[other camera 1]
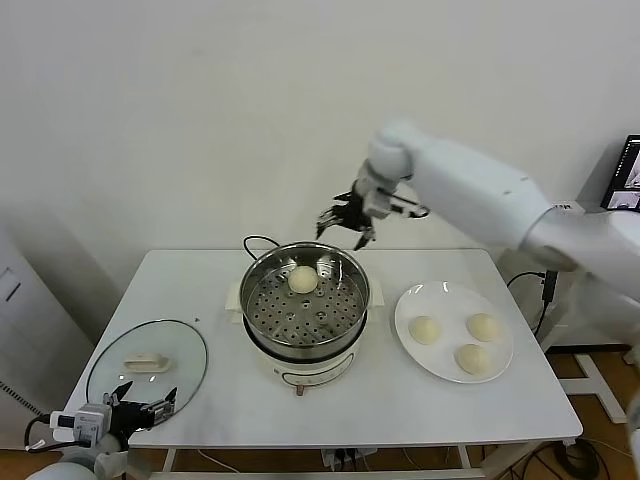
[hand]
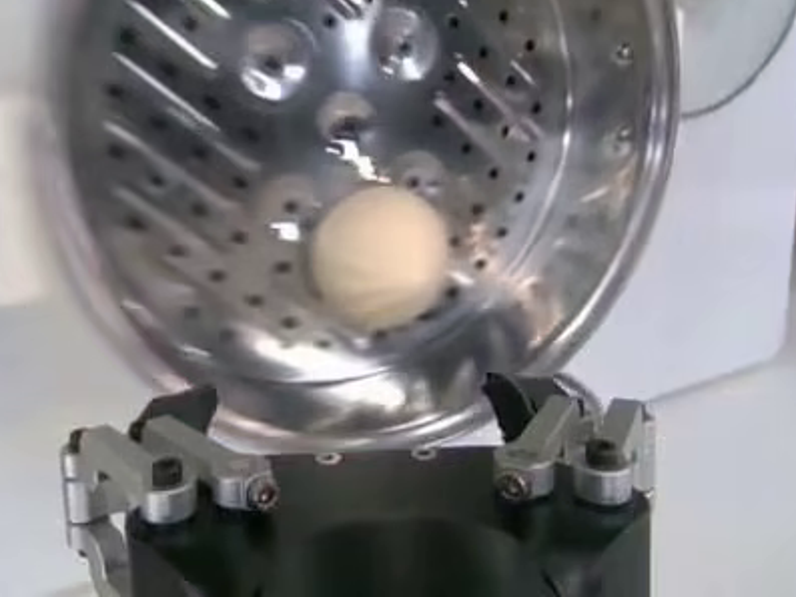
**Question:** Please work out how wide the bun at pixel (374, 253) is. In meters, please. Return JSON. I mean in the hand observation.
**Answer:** {"result_m": 0.070}

